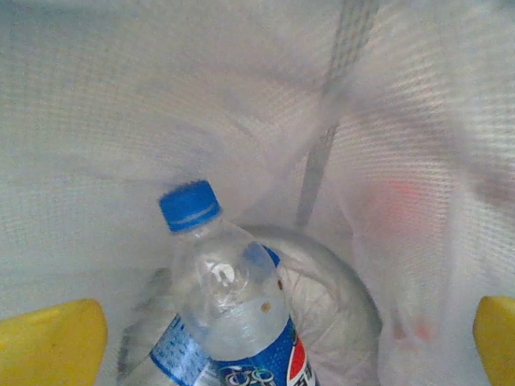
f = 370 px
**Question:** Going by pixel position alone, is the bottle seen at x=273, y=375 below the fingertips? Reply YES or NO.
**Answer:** YES

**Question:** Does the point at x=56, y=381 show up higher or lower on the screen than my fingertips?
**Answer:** lower

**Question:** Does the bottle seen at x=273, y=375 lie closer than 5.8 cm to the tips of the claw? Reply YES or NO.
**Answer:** NO

